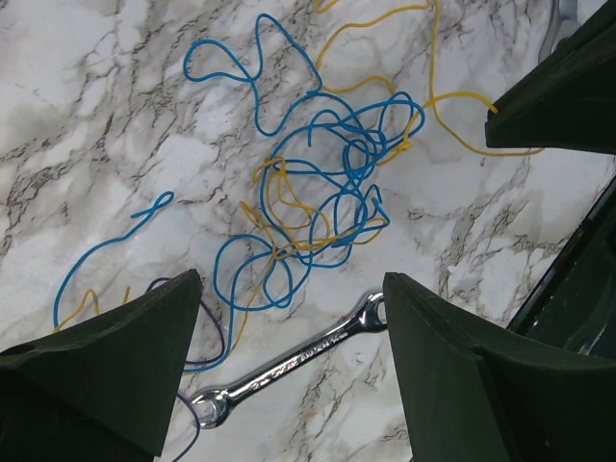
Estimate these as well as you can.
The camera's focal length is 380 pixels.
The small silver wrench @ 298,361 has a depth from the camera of 243 millimetres.
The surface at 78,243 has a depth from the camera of 207 millimetres.
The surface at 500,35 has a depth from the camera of 278 millimetres.
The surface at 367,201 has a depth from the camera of 255 millimetres.
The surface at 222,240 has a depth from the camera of 229 millimetres.
